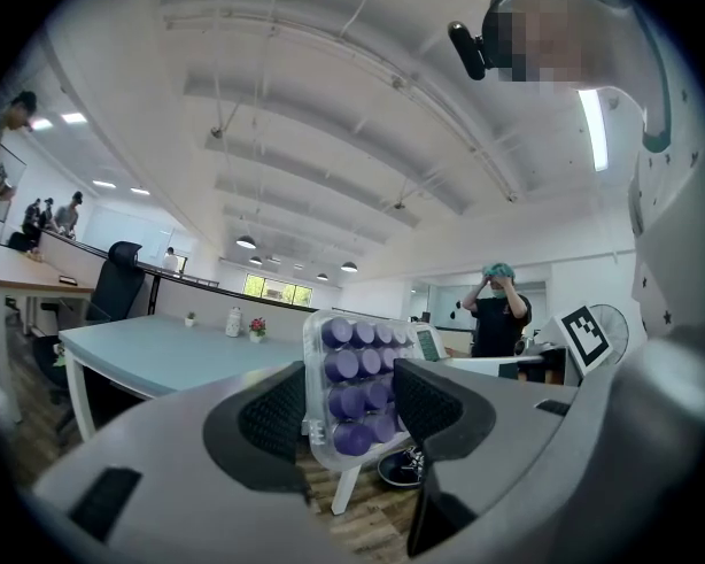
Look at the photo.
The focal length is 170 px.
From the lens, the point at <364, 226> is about 17.1 ft away.
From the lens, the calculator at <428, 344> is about 0.5 ft away.
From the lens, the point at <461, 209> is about 11.2 ft away.
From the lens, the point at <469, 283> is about 15.4 ft away.
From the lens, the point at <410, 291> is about 16.4 ft away.
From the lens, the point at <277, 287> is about 18.4 ft away.
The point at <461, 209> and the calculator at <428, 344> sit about 14.4 ft from each other.
